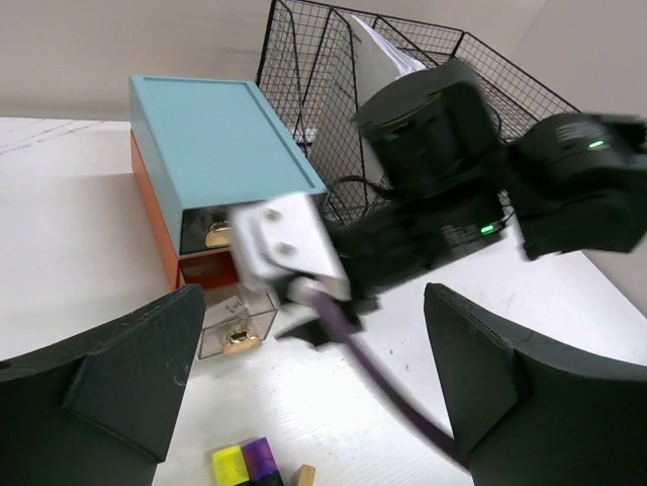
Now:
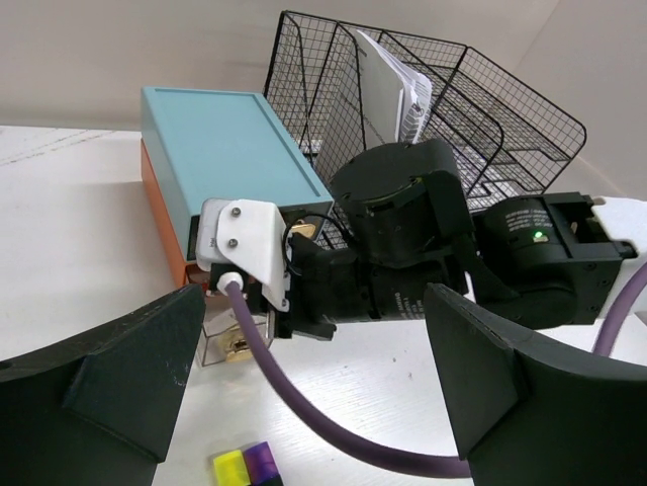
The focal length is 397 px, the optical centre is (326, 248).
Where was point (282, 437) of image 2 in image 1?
[280, 432]
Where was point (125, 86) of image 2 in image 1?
[113, 75]
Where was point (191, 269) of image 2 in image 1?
[184, 263]
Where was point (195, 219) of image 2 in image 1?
[189, 213]
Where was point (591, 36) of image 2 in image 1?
[589, 21]
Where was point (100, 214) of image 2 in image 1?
[90, 207]
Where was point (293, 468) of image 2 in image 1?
[291, 463]
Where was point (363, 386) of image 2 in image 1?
[361, 378]
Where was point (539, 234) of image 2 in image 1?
moved
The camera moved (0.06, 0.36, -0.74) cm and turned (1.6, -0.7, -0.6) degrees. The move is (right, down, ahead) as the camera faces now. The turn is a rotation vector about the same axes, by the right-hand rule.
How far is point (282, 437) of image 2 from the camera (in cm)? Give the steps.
Match in image 1: (280, 432)
Lens distortion: small
With the camera's turn undone = (280, 432) rotated by (-1.6, 0.7, 0.6) degrees = (282, 445)
Disparity in y = 445 − 437 = 8 px, too small to triangulate
Estimated depth ≈ 40.0 cm
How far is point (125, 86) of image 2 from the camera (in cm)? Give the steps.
Match in image 1: (113, 75)
Lens distortion: small
With the camera's turn undone = (113, 75) rotated by (-1.6, 0.7, 0.6) degrees = (123, 87)
Disparity in x = 123 − 125 = -2 px, too small to triangulate
Estimated depth ≈ 61.9 cm
